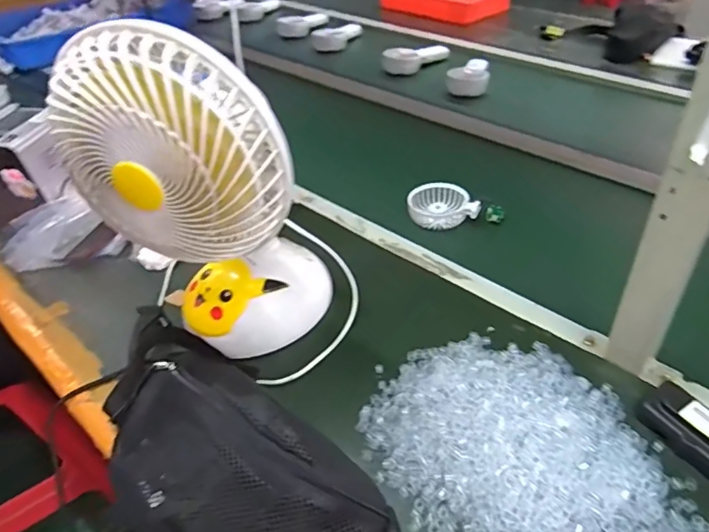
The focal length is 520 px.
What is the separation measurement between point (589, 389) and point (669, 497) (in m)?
0.114

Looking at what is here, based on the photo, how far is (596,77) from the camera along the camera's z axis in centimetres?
117.7

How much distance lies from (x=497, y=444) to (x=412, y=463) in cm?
7.8

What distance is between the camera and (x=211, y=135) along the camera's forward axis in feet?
1.342

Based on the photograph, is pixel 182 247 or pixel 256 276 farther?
pixel 256 276

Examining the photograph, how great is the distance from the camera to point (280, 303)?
59.5cm

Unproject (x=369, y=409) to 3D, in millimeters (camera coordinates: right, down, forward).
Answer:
(15, 143, 516)

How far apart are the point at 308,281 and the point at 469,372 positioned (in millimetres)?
217

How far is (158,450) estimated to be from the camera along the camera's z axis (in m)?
0.452

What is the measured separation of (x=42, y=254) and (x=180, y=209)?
416 millimetres

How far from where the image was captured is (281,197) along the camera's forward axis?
1.526 ft

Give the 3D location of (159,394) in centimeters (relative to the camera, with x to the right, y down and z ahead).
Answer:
(-18.2, 12.1, 49.9)

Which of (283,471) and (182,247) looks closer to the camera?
(283,471)

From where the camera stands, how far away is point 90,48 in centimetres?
41.5

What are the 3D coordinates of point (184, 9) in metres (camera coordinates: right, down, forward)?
(-0.509, -0.771, 1.654)

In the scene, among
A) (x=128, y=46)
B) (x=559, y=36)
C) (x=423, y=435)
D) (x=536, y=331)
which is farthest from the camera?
(x=559, y=36)

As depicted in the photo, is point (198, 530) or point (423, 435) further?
point (423, 435)

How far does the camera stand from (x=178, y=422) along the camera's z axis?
460 mm

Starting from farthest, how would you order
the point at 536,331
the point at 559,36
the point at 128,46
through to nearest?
1. the point at 559,36
2. the point at 536,331
3. the point at 128,46

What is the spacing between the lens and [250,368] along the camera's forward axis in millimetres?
565

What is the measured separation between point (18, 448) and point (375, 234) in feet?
3.110

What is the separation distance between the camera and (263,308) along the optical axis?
22.94 inches

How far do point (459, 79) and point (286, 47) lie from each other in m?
0.596
